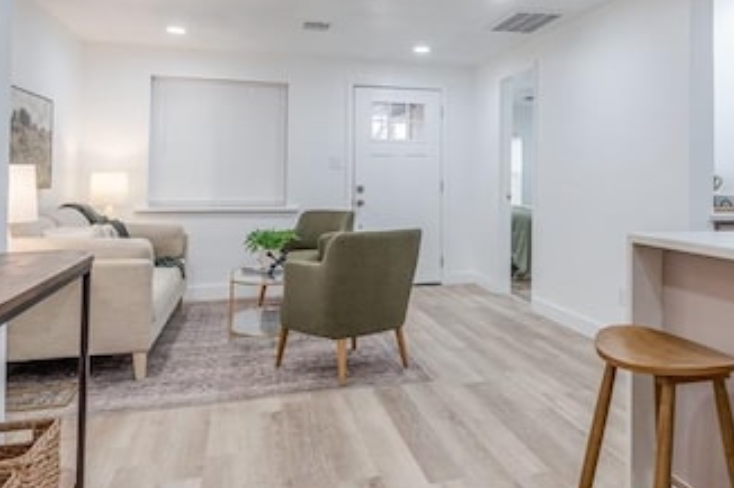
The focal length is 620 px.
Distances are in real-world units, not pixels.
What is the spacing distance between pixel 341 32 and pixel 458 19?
1.08m

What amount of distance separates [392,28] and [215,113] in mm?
2145

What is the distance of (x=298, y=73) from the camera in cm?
619

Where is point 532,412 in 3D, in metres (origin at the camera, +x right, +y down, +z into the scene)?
(0.80, 0.79, 2.96)

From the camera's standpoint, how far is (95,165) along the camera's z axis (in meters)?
6.03

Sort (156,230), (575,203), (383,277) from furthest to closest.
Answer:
1. (156,230)
2. (575,203)
3. (383,277)

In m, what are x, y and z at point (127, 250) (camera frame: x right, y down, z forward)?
(-1.31, 0.01, 3.92)

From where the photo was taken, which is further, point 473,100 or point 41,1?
point 473,100

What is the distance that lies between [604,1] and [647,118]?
0.97m

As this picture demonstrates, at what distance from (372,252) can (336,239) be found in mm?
217

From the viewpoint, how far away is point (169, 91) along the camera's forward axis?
614cm

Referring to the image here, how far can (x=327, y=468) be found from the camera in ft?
8.42

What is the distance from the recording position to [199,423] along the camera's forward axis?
10.2 feet

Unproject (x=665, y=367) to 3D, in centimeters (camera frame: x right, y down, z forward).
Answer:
(73, 30, 146)

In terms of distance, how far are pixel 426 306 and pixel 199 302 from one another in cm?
203

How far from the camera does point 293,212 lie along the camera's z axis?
247 inches

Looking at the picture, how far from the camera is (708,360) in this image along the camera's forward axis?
4.89 feet

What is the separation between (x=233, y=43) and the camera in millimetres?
5755

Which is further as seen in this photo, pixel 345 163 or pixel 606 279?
pixel 345 163

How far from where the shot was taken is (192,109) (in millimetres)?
6202

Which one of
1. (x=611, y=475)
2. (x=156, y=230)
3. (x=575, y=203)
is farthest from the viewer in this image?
(x=156, y=230)

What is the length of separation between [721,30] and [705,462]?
10.8ft

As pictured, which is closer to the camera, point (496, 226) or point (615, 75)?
point (615, 75)
